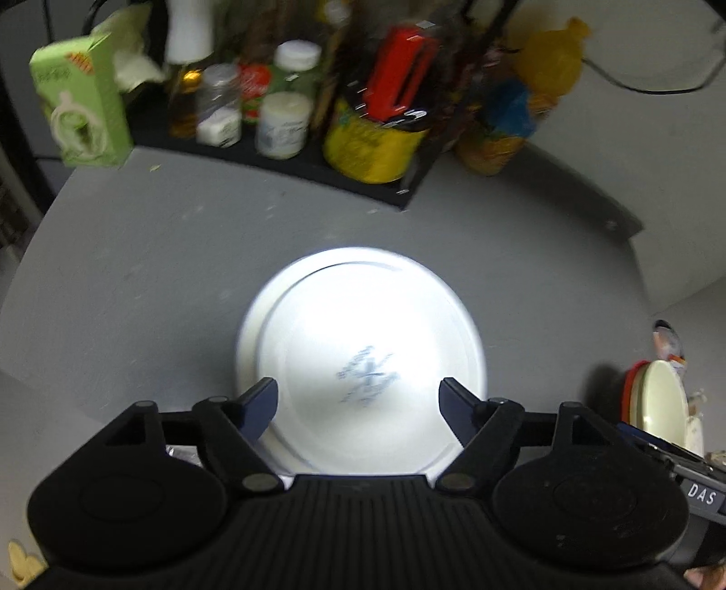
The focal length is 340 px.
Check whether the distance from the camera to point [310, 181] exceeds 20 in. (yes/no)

no

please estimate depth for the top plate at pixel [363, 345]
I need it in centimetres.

roughly 29 cm

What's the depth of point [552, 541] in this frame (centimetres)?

roughly 4 cm

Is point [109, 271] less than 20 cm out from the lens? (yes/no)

no

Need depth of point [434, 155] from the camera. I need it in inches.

roughly 12 in

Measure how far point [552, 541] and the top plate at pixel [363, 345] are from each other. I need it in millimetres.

roughly 256 mm

